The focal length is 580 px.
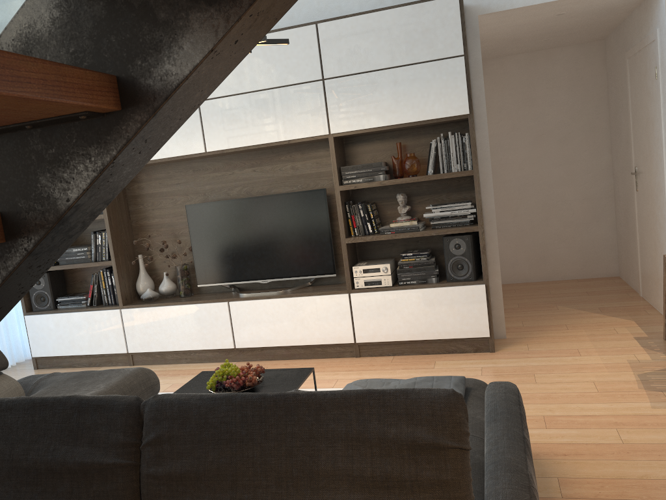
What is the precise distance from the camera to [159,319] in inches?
189

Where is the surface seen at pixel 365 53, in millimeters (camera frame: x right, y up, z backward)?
(226, 1375, -4044)

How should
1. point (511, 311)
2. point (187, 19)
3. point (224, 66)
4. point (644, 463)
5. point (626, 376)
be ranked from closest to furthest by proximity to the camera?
point (187, 19) < point (224, 66) < point (644, 463) < point (626, 376) < point (511, 311)

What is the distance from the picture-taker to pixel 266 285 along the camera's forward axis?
4861 millimetres

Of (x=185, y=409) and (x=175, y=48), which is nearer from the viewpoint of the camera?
(x=175, y=48)

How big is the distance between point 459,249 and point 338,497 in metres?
3.27

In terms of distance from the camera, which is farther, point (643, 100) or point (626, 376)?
point (643, 100)

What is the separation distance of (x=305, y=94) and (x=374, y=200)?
969 mm

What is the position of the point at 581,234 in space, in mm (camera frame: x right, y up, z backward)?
(2612, 167, -6057)

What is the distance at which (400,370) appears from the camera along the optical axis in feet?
13.2

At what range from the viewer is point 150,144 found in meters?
0.91

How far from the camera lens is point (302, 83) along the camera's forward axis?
4206mm

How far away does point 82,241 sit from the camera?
526cm

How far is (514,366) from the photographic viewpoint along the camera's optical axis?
3.83m

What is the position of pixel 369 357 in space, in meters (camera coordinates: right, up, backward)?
(0.28, -0.82, -4.40)

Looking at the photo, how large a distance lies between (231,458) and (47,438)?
0.42m

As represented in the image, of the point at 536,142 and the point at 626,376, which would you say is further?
the point at 536,142

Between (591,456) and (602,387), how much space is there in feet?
2.71

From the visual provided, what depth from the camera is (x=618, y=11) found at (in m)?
4.57

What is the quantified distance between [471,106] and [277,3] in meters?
3.34

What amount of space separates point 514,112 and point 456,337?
296cm

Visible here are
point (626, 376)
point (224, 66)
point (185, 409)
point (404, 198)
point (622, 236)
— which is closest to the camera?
point (224, 66)

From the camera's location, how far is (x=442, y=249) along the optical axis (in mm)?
4443
